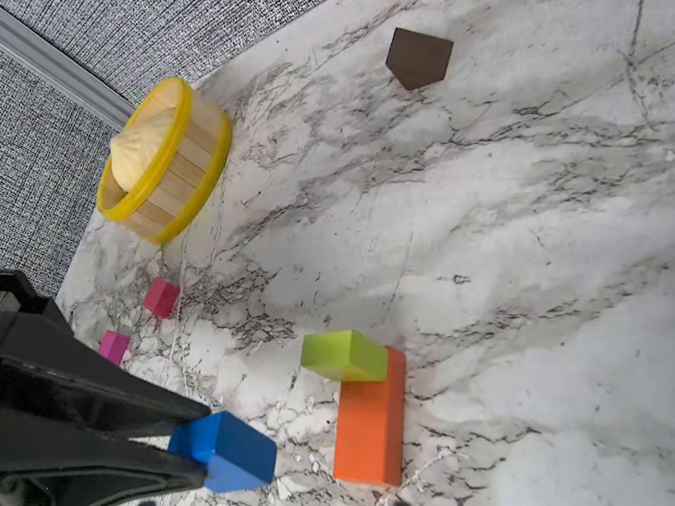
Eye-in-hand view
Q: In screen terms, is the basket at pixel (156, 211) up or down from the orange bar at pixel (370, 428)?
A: up
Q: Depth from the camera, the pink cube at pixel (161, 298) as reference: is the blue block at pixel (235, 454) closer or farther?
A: closer
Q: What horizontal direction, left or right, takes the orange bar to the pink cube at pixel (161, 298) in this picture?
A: left
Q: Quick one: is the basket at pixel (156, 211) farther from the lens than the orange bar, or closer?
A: farther
